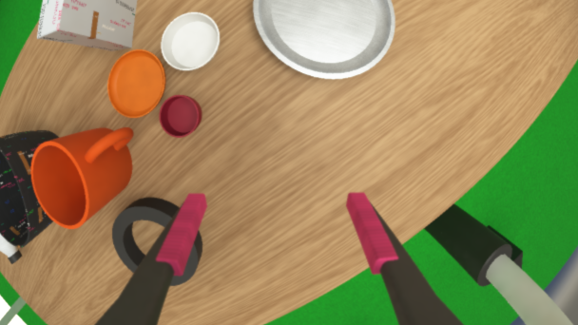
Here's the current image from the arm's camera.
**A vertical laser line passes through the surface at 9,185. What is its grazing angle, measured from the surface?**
5°

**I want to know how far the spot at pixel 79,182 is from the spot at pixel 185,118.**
15 cm

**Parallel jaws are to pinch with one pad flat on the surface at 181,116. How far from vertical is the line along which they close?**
0°

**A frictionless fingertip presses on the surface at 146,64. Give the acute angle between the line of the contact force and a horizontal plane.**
90°

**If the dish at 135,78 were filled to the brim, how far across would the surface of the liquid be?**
6 cm

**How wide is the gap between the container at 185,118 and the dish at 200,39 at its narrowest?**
2 cm

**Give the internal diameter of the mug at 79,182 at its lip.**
7 cm

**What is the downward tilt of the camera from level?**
74°

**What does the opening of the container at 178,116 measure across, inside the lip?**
4 cm

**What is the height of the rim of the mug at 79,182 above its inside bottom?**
8 cm

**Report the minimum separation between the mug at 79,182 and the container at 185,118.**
3 cm

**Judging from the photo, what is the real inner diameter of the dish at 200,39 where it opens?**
5 cm

